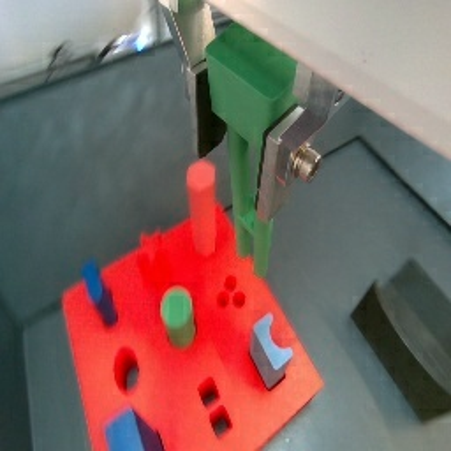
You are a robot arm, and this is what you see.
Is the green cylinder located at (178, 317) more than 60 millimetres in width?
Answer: nope
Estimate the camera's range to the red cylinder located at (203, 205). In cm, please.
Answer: 31.1 centimetres
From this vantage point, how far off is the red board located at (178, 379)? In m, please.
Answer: 0.301 metres
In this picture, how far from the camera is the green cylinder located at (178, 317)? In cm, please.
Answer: 28.1 centimetres
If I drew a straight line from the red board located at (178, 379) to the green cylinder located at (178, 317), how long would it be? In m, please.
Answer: 0.059 metres
